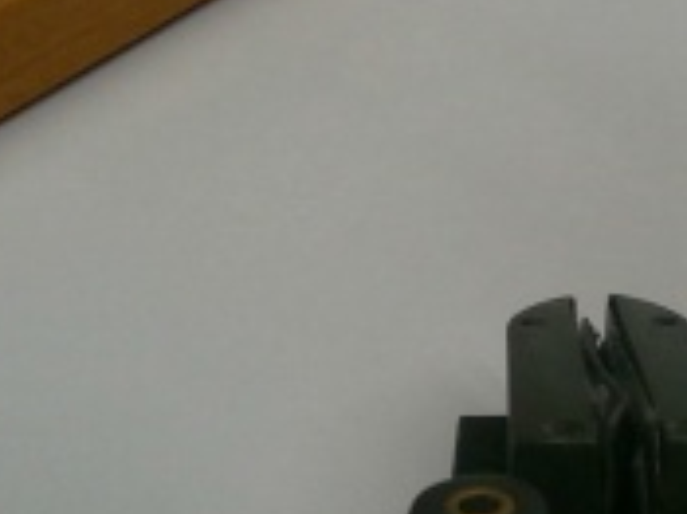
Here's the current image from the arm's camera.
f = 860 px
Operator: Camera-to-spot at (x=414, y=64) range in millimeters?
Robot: 175
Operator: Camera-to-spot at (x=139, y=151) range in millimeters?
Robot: 177
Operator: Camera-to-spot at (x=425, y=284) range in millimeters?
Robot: 146
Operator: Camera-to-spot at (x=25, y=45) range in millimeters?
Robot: 180
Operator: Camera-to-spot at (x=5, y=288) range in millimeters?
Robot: 165
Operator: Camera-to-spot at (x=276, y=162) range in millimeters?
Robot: 168
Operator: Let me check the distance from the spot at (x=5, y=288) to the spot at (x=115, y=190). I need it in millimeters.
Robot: 26
